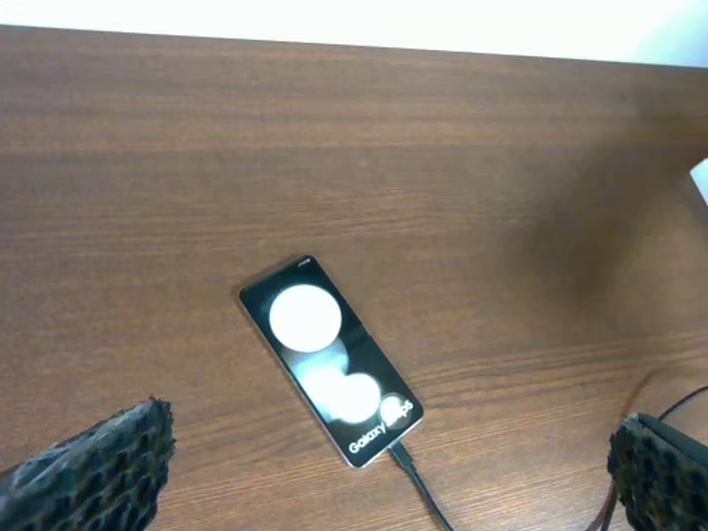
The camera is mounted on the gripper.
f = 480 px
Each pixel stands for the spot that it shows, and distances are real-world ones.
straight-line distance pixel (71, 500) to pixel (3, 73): 50.4 cm
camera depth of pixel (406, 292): 42.4 cm
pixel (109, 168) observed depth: 42.6 cm
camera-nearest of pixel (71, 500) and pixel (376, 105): Pixel (71, 500)
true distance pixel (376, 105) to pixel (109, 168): 26.6 cm
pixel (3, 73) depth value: 44.9 cm
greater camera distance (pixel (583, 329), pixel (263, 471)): Pixel (583, 329)
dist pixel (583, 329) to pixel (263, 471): 31.1 cm
